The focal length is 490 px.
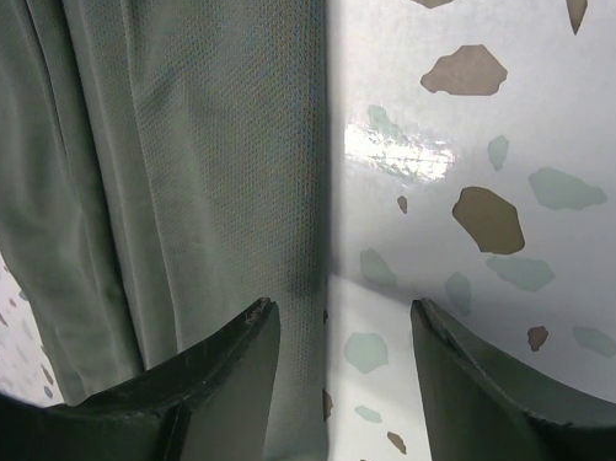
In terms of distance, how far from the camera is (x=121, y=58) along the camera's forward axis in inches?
7.13

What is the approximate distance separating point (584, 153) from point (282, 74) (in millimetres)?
81

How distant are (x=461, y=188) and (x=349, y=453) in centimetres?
12.8

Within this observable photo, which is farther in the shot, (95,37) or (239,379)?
(95,37)

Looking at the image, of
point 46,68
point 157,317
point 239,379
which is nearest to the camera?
point 239,379

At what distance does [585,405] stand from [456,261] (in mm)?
72

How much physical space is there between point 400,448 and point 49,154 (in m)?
0.208

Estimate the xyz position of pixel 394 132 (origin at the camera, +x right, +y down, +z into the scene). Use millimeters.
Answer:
(24, -27, 132)

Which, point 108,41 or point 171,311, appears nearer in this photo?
point 108,41

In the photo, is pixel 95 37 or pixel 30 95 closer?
pixel 95 37

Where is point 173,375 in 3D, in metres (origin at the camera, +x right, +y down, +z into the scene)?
(-0.024, 0.026, 0.087)

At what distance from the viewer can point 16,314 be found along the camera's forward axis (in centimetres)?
37.9

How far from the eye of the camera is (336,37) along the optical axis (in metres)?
0.132

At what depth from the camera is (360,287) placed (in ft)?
0.526

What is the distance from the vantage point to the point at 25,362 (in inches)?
16.34

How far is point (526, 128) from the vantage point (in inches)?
4.35

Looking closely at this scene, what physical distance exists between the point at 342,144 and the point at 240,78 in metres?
0.036

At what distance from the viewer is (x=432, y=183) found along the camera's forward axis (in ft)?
0.429

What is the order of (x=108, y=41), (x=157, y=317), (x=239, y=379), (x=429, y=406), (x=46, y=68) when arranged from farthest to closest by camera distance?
(x=157, y=317)
(x=46, y=68)
(x=108, y=41)
(x=429, y=406)
(x=239, y=379)

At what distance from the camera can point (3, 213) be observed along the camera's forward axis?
28.1cm

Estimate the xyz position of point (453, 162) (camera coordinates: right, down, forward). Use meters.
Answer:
(0.038, -0.018, 0.125)

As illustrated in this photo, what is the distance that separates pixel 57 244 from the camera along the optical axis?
0.893ft

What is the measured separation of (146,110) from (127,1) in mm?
33
